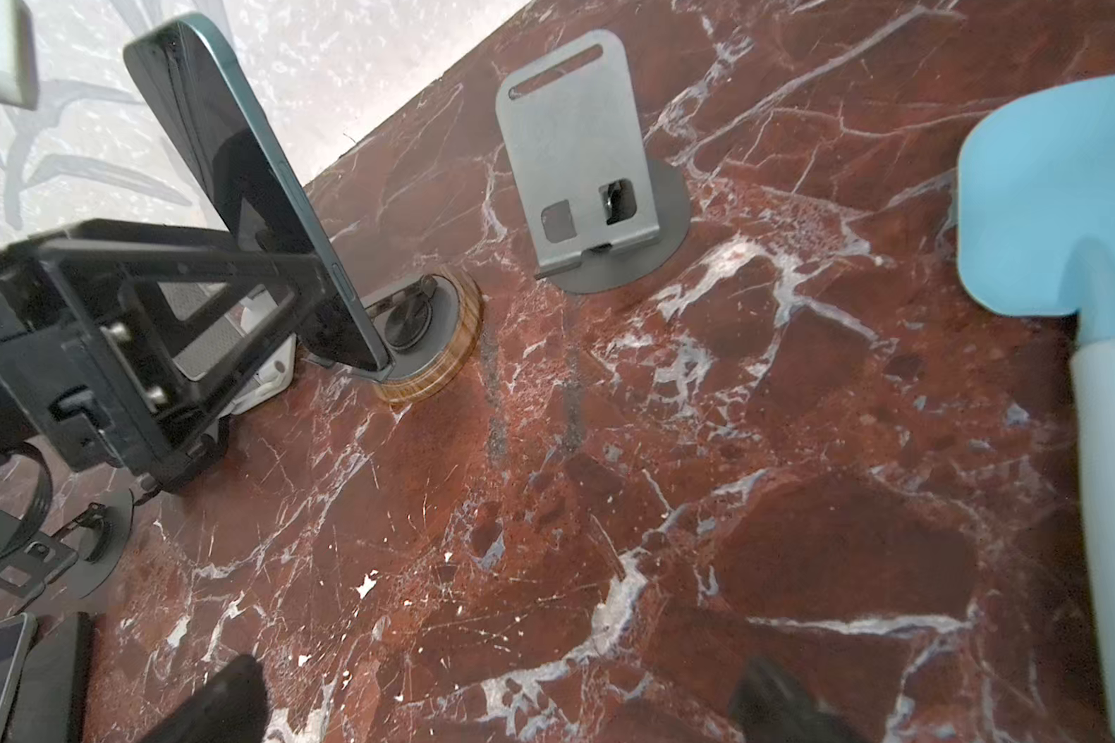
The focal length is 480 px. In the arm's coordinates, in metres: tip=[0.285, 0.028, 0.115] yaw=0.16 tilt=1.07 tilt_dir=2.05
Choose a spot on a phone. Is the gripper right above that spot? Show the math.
Phone: at (185, 72)
Spot straight below the gripper: (633, 685)
Error right in the image: about -0.089 m
Error up in the image: about 0.182 m
Image right, in the arm's axes = (cos(yaw), sin(yaw)) = (cos(0.16), sin(0.16)) = (0.987, 0.159)
Image up, in the arm's axes = (-sin(yaw), cos(yaw)) = (-0.159, 0.987)
Move = error right * image right + error up * image up = -0.089 * (0.987, 0.159) + 0.182 * (-0.159, 0.987) = (-0.117, 0.165) m
Target = tip + move = (0.285, 0.028) + (-0.117, 0.165) = (0.168, 0.193) m
Length of the move = sqrt((-0.117)^2 + 0.165^2) = 0.202 m
Lined up (within 0.02 m)? 0.202 >= 0.02, so no
